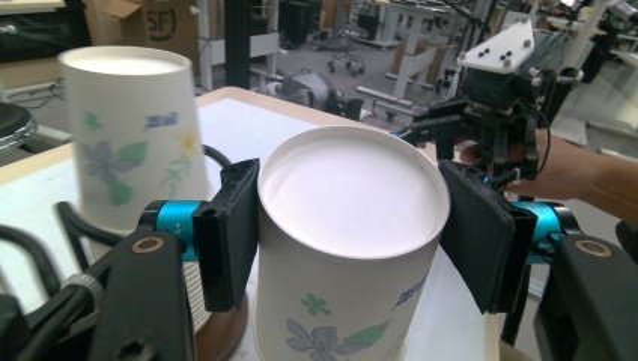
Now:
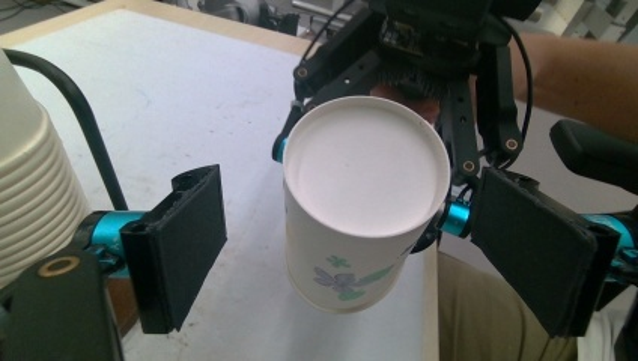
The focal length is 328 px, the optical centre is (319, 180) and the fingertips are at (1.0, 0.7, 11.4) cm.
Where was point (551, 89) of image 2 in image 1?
[619, 195]
